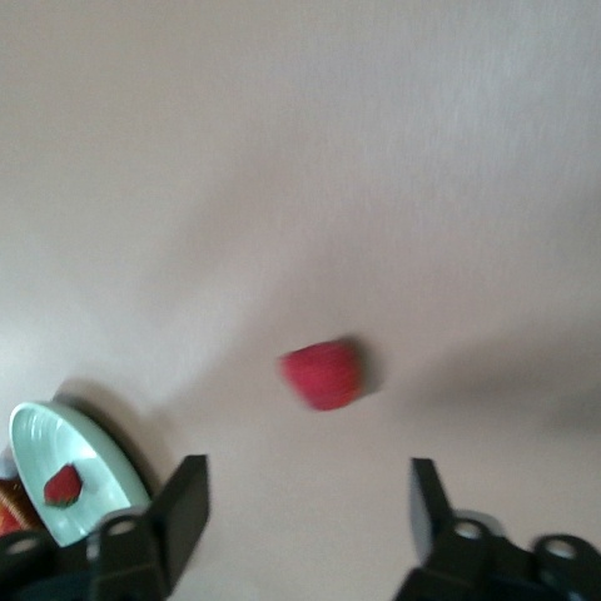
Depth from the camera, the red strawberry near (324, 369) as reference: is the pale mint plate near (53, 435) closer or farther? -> farther
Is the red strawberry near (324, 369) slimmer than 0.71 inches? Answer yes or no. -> no
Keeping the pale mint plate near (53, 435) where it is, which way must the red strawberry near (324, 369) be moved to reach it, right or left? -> left
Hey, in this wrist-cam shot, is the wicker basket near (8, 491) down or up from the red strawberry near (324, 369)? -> down
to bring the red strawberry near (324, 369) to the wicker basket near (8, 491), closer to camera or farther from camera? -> farther
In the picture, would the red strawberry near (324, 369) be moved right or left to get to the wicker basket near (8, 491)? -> left
